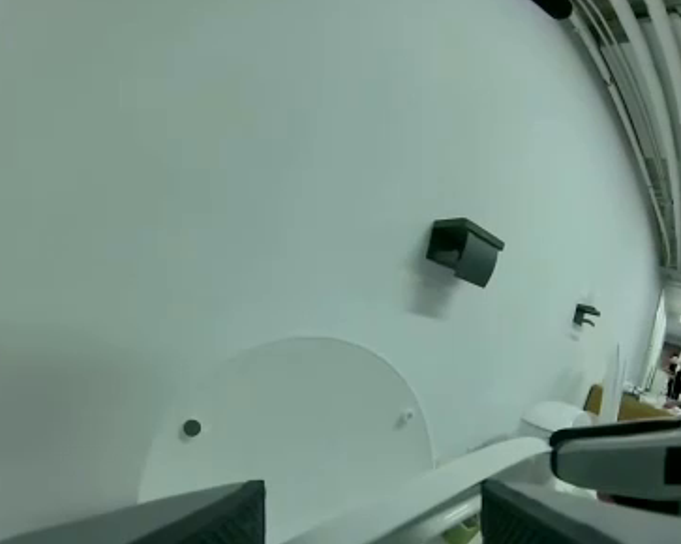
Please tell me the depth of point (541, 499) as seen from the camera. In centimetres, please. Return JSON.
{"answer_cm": 4.6}
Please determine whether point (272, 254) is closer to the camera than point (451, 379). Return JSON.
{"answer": true}
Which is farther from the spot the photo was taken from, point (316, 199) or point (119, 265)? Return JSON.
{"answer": "point (316, 199)"}
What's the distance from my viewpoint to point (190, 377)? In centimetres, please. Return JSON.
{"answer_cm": 46.9}
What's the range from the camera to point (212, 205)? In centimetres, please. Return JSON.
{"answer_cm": 48.8}
